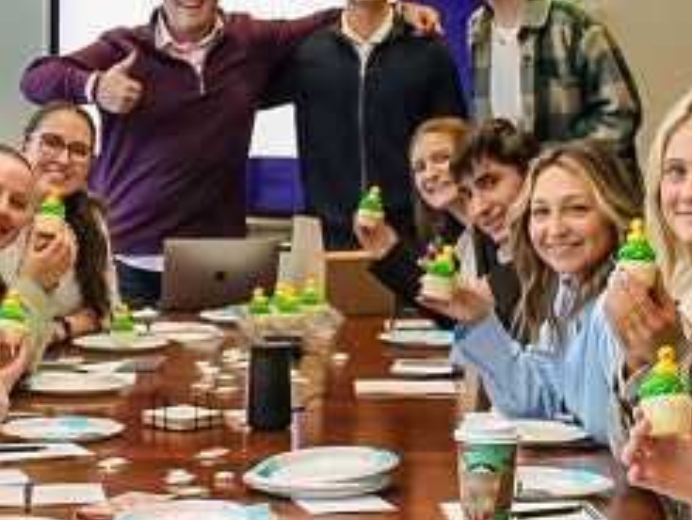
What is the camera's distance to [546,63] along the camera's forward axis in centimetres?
625

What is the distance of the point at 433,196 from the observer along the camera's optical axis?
5.50 m

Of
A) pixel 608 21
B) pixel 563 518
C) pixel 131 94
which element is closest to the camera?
pixel 563 518

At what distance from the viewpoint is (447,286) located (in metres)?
4.10

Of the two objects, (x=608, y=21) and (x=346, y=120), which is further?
(x=608, y=21)

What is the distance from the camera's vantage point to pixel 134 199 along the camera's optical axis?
6509mm

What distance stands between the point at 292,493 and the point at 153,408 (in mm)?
956

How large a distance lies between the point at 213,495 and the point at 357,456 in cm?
31

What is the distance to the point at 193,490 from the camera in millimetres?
3165

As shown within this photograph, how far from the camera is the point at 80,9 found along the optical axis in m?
8.55

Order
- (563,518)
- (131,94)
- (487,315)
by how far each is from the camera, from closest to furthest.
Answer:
(563,518)
(487,315)
(131,94)

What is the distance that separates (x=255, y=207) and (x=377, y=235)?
122 inches

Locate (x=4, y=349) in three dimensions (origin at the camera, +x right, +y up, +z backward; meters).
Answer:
(-0.54, -0.14, -3.27)

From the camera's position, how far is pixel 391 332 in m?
5.40

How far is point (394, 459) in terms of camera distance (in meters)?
3.28

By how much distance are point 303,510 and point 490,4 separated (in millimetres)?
3670

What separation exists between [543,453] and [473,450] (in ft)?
2.74

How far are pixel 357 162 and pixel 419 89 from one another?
1.02 ft

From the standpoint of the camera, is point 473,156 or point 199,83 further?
point 199,83

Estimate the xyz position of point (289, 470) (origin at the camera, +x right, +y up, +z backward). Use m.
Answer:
(-0.09, -0.33, -3.26)

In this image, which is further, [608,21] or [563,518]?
[608,21]

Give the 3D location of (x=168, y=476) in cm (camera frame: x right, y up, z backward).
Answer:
(-28, -34, -329)

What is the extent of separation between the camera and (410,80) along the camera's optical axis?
21.5ft
